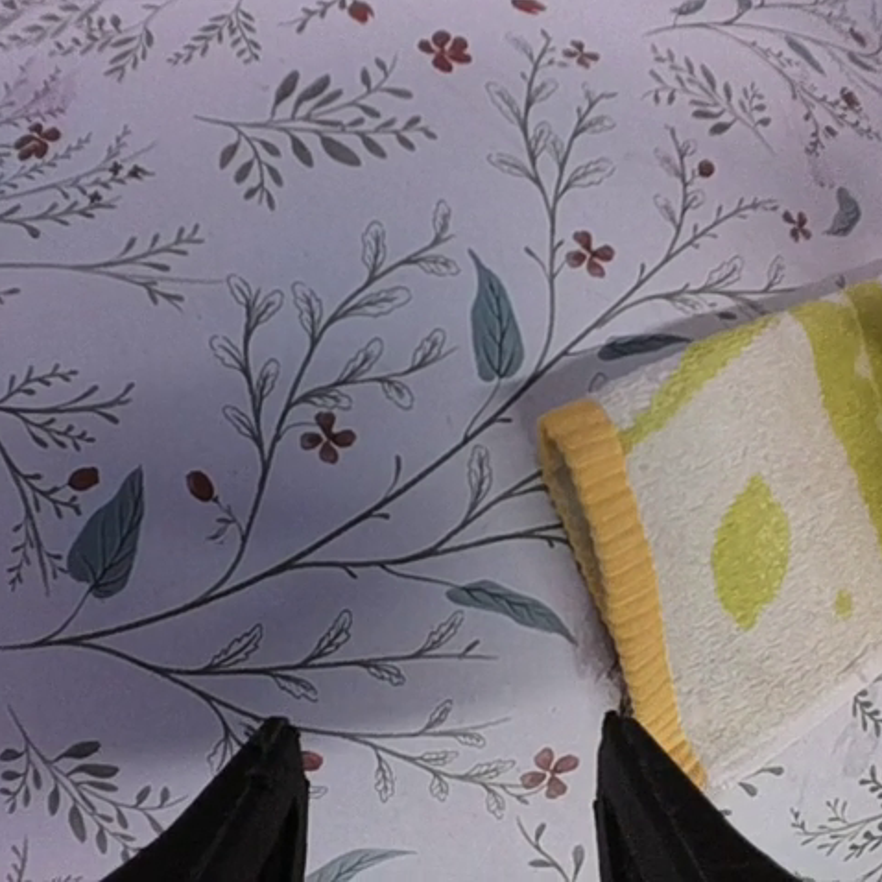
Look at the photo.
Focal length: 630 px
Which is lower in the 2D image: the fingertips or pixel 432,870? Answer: Pixel 432,870 is lower in the 2D image.
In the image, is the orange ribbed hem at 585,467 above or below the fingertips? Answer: The orange ribbed hem at 585,467 appears above the fingertips in the image.
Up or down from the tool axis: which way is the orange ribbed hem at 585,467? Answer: Move the gripper up.
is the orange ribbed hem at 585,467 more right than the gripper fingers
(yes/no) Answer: yes
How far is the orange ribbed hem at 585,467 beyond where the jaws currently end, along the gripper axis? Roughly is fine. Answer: Around 6 cm to go.
